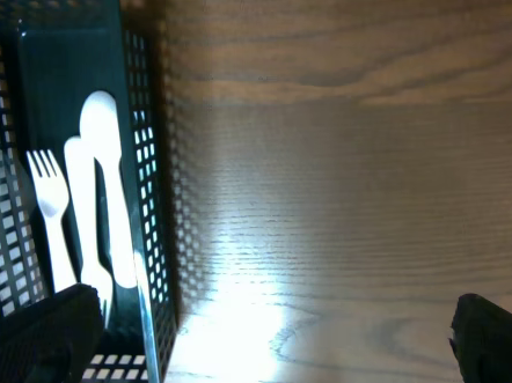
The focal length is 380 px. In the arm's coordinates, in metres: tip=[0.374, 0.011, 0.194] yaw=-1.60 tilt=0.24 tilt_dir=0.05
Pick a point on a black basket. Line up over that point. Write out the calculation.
Black basket: at (20, 44)
Spot straight below the gripper: (279, 176)
Error right in the picture ≈ -0.192 m
Error up in the picture ≈ 0.099 m
Picture right, in the arm's axes = (cos(yaw), sin(yaw)) = (cos(-1.60), sin(-1.60)) = (-0.029, -1.000)
Picture up, in the arm's axes = (-sin(yaw), cos(yaw)) = (1.000, -0.029)
Move = error right * picture right + error up * picture up = -0.192 * (-0.029, -1.000) + 0.099 * (1.000, -0.029) = (0.105, 0.189) m
Goal = tip + move = (0.374, 0.011) + (0.105, 0.189) = (0.479, 0.200) m
Length of the move = sqrt(0.105^2 + 0.189^2) = 0.216 m
Lined up already (within 0.02 m)? 0.216 >= 0.02, so no
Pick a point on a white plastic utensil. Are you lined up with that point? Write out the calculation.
White plastic utensil: at (97, 124)
Spot straight below the gripper: (279, 176)
Error right in the picture ≈ -0.137 m
Error up in the picture ≈ 0.041 m
Picture right, in the arm's axes = (cos(yaw), sin(yaw)) = (cos(-1.60), sin(-1.60)) = (-0.029, -1.000)
Picture up, in the arm's axes = (-sin(yaw), cos(yaw)) = (1.000, -0.029)
Move = error right * picture right + error up * picture up = -0.137 * (-0.029, -1.000) + 0.041 * (1.000, -0.029) = (0.045, 0.136) m
Goal = tip + move = (0.374, 0.011) + (0.045, 0.136) = (0.419, 0.147) m
Length of the move = sqrt(0.045^2 + 0.136^2) = 0.143 m
Lined up (within 0.02 m)? 0.143 >= 0.02, so no
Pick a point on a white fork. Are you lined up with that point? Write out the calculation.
White fork: at (51, 190)
Spot straight below the gripper: (279, 176)
Error right in the picture ≈ -0.180 m
Error up in the picture ≈ -0.010 m
Picture right, in the arm's axes = (cos(yaw), sin(yaw)) = (cos(-1.60), sin(-1.60)) = (-0.029, -1.000)
Picture up, in the arm's axes = (-sin(yaw), cos(yaw)) = (1.000, -0.029)
Move = error right * picture right + error up * picture up = -0.180 * (-0.029, -1.000) + (-0.010) * (1.000, -0.029) = (-0.005, 0.180) m
Goal = tip + move = (0.374, 0.011) + (-0.005, 0.180) = (0.369, 0.191) m
Length of the move = sqrt((-0.005)^2 + 0.180^2) = 0.180 m
Lined up (within 0.02 m)? 0.180 >= 0.02, so no
